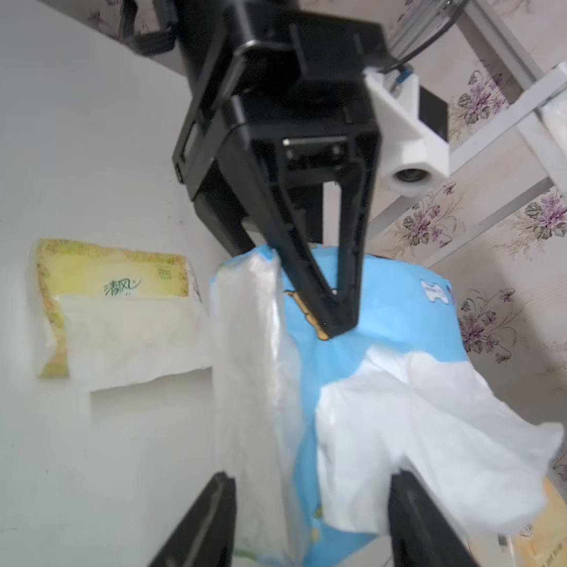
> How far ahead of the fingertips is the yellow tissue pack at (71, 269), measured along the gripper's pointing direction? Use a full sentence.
Ignoring sideways offset, the yellow tissue pack at (71, 269) is ahead of the fingertips along the gripper's pointing direction by 0.197 meters.
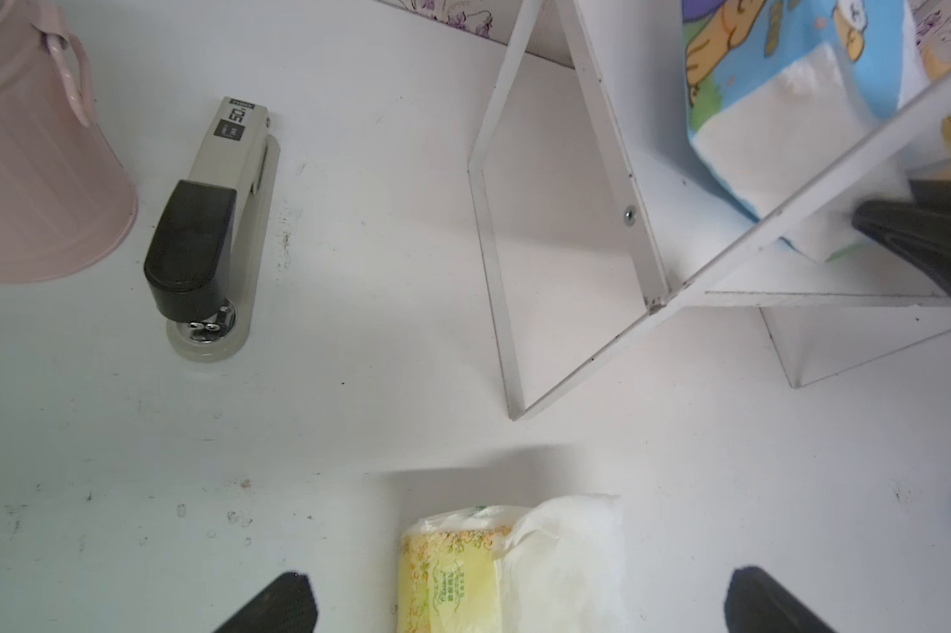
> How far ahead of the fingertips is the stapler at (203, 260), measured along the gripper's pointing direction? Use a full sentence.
Ignoring sideways offset, the stapler at (203, 260) is ahead of the fingertips along the gripper's pointing direction by 0.135 meters.
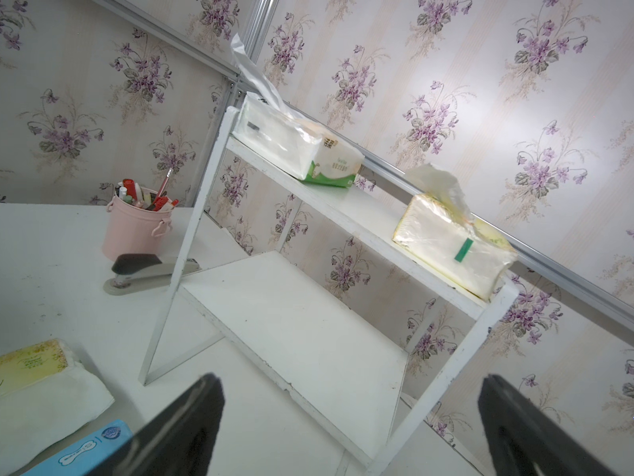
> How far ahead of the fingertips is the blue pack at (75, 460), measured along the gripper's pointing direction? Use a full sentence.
Ignoring sideways offset, the blue pack at (75, 460) is ahead of the fingertips along the gripper's pointing direction by 0.061 meters.
